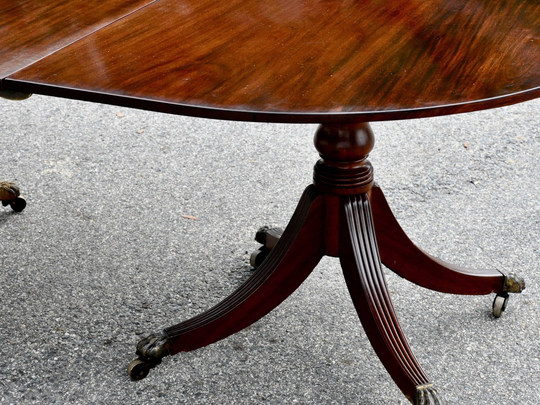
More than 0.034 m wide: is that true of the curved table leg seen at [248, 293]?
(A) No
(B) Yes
B
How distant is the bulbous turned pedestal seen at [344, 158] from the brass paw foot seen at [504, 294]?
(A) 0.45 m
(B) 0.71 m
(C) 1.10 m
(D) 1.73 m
A
